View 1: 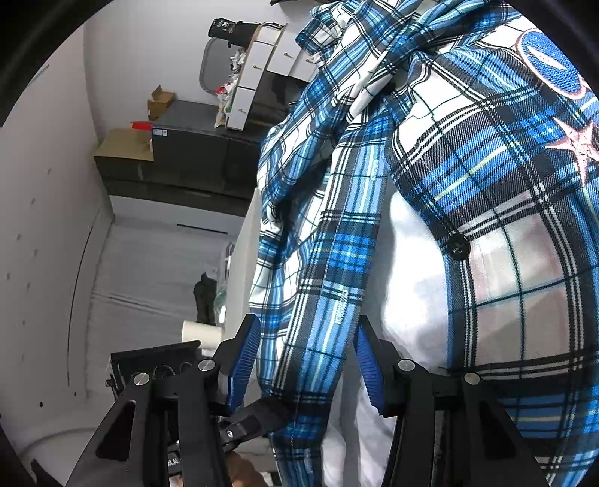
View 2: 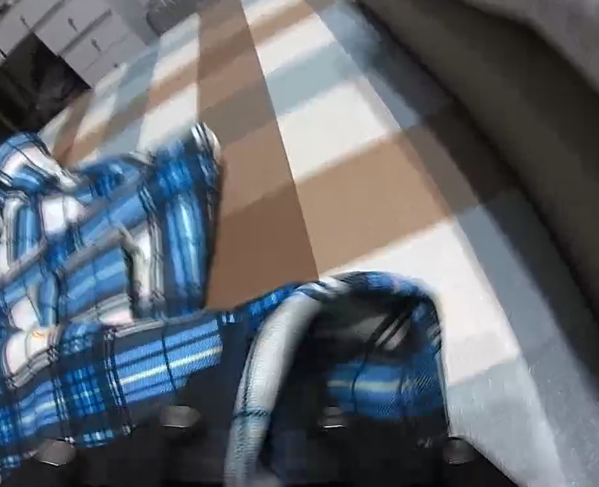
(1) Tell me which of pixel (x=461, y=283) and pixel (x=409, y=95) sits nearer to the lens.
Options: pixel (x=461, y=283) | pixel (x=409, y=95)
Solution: pixel (x=461, y=283)
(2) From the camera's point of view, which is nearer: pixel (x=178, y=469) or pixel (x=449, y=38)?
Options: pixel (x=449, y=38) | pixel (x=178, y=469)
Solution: pixel (x=178, y=469)
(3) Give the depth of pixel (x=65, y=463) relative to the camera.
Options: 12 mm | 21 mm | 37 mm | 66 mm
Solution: 66 mm
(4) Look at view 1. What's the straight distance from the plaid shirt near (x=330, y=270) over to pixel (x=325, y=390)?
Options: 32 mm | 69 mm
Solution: 69 mm
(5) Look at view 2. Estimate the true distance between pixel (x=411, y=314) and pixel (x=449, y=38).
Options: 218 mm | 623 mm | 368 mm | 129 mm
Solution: 129 mm
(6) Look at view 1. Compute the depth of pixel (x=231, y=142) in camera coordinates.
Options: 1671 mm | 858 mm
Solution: 1671 mm
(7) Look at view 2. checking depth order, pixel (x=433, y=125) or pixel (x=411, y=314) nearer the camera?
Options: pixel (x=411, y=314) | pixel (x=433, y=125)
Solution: pixel (x=411, y=314)
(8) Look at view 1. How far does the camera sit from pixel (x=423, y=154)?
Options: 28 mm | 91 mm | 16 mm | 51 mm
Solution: 91 mm
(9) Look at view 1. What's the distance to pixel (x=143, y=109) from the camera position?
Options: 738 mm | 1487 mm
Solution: 1487 mm
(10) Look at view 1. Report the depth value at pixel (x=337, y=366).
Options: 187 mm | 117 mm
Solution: 117 mm
